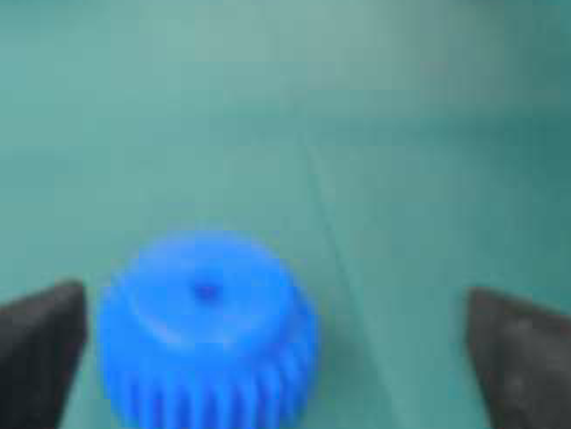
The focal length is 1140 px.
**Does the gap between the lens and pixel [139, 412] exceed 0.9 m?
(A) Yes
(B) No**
(B)

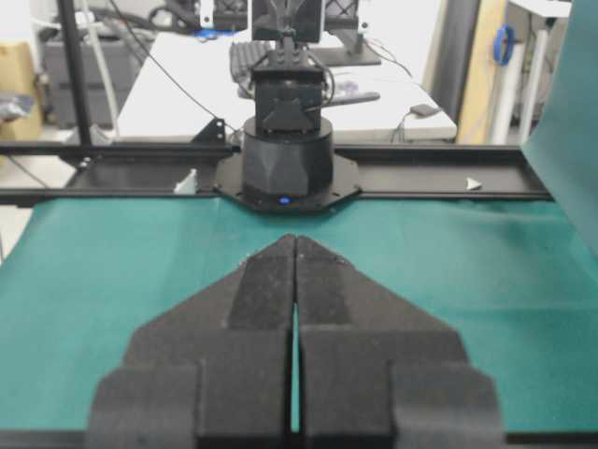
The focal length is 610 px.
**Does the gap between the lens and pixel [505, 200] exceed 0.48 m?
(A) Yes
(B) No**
(A)

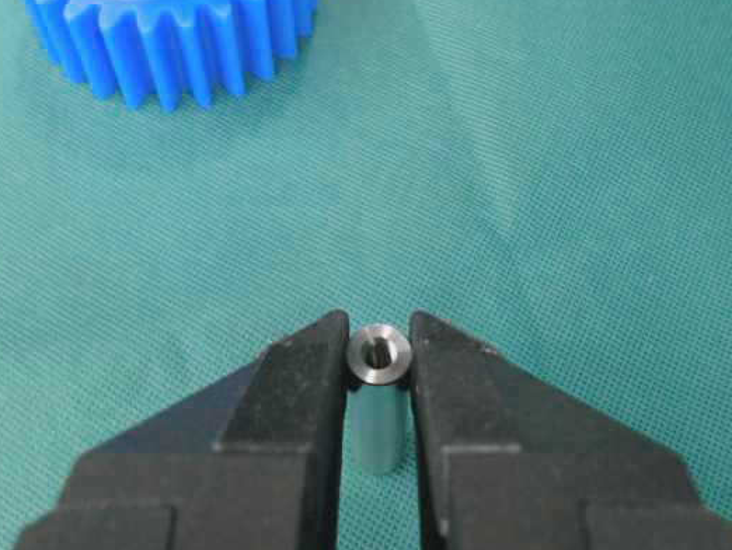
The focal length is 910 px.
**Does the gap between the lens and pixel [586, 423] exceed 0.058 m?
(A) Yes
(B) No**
(A)

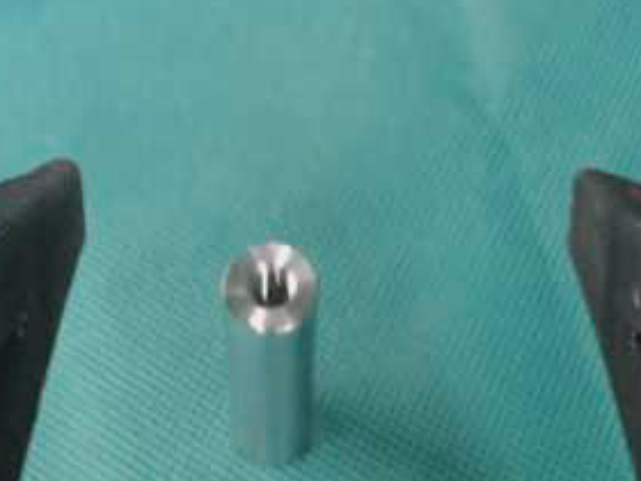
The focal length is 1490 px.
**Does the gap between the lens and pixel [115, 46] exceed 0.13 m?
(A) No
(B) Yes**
(B)

